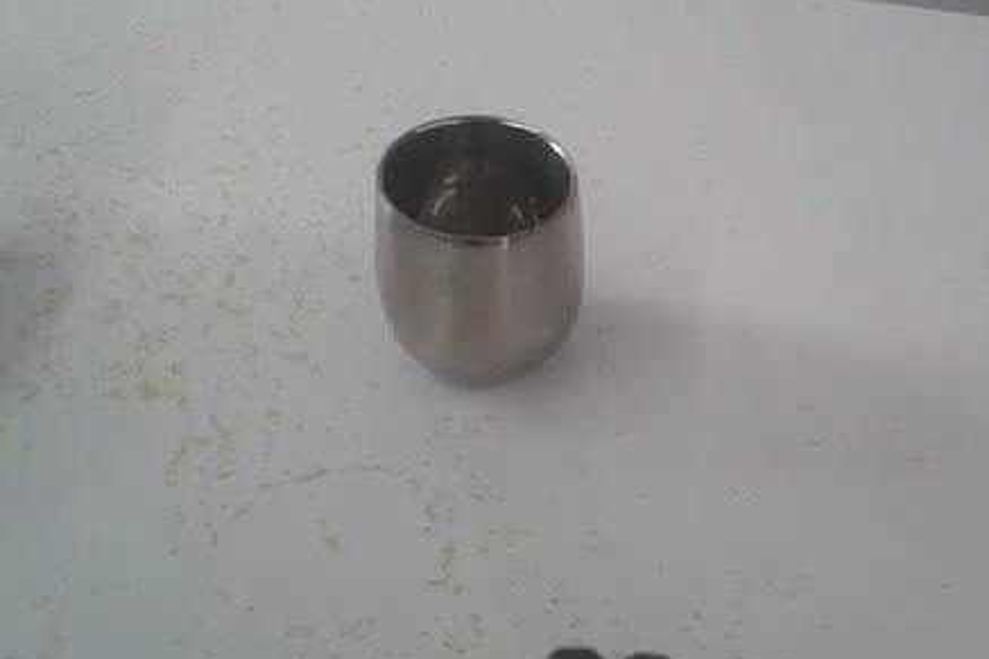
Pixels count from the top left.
Let's figure out how wide the small steel cup located at (451, 293) is.
a) 3.2 cm b) 7.0 cm
Answer: b
Depth to the small steel cup located at (451, 293), please.
a) 36.8 cm b) 21.3 cm
Answer: a
